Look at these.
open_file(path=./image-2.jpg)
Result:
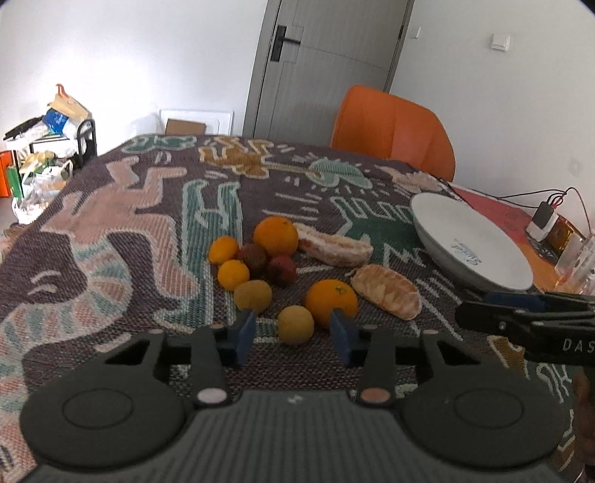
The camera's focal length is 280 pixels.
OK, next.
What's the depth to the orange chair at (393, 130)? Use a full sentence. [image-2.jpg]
The orange chair at (393, 130) sits 83.1 cm from the camera.
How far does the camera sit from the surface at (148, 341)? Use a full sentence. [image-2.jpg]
The image puts the surface at (148, 341) at a depth of 8.2 cm.
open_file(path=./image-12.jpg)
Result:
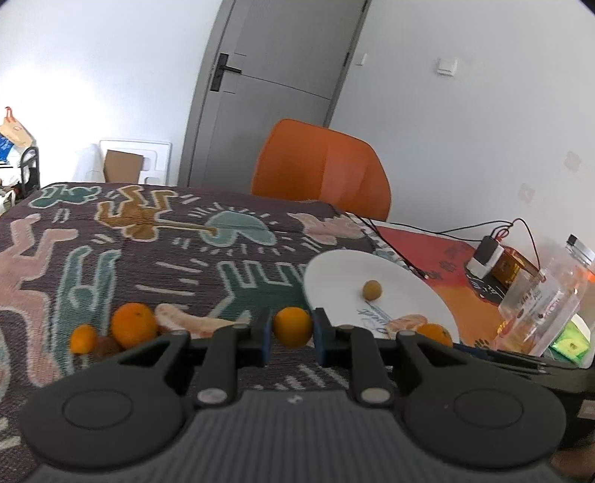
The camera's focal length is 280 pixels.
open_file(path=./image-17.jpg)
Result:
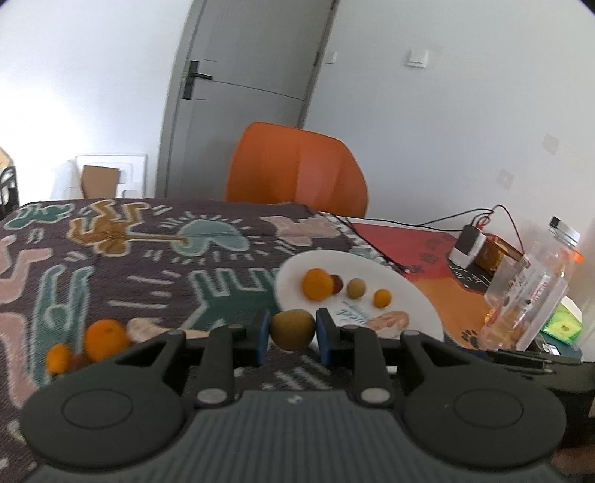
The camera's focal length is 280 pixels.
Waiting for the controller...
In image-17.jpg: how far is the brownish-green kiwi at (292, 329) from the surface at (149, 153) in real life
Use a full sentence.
The actual distance between the surface at (149, 153) and the brownish-green kiwi at (292, 329) is close to 164.6 cm.
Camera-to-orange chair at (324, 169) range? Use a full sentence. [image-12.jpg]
The distance between the lens and the orange chair at (324, 169) is 86.4 cm.
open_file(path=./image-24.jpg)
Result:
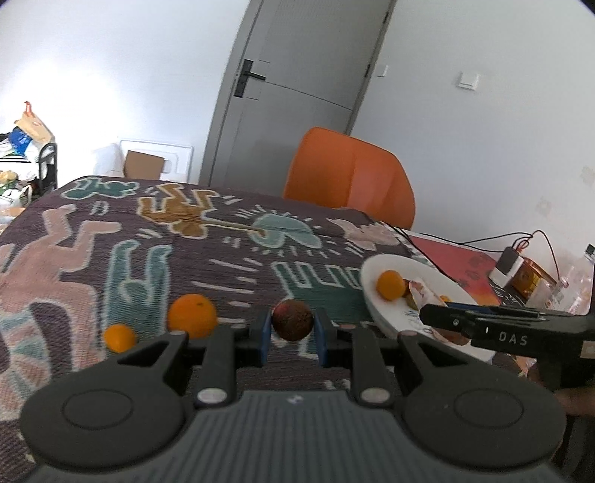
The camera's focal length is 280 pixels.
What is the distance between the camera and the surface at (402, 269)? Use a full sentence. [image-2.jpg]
The surface at (402, 269) sits 27.7 cm from the camera.
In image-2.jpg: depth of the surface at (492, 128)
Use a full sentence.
The surface at (492, 128) appears at a camera distance of 88.1 cm.
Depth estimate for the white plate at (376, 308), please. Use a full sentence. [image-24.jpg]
Judging by eye, the white plate at (376, 308) is 26.0 cm from the camera.
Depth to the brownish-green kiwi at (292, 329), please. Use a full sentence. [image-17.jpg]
The depth of the brownish-green kiwi at (292, 329) is 13.1 cm.
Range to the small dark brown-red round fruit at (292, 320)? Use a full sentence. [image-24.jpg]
From where the picture was taken, the small dark brown-red round fruit at (292, 320) is about 13.6 cm away.
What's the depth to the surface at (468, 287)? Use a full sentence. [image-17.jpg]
From where the picture was taken, the surface at (468, 287) is about 51.1 cm away.
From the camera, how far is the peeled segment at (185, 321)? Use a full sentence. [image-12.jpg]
The camera depth at the peeled segment at (185, 321) is 22.4 cm.
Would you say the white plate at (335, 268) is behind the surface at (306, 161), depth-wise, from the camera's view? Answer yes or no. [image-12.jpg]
no
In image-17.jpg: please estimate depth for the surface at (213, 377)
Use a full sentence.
Judging by eye, the surface at (213, 377) is 6.6 cm from the camera.
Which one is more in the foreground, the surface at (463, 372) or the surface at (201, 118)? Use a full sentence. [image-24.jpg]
Of the surface at (463, 372) and the surface at (201, 118), the shallower in depth is the surface at (463, 372).
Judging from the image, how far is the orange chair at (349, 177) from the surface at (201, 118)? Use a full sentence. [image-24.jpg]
Going straight from the orange chair at (349, 177) to the surface at (201, 118) covers 105.7 cm.
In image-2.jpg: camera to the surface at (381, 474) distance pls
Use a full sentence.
Relative to the camera, the surface at (381, 474) sits at a depth of 3.4 cm.
